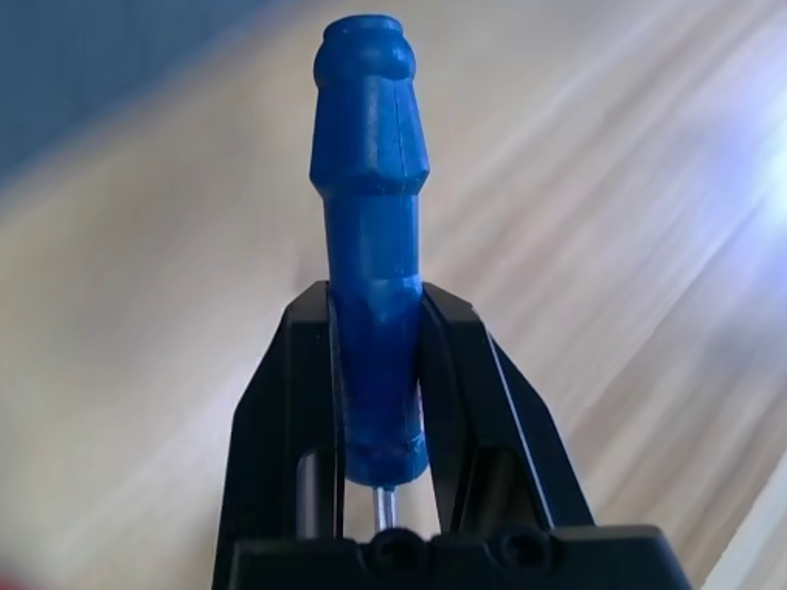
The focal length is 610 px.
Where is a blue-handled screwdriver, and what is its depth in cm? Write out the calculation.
Position in the image: (367, 157)
Endpoints: (369, 16), (369, 485)
Size in the image = 485 - 16 = 469 px
Actual size ~ 9.5 cm
Depth = focal length * actual size / size in the image = 610 * 9.5 / 469 = 12.4 cm
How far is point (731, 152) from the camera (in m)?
0.257
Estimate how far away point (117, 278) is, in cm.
20.6
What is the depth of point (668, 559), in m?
0.061
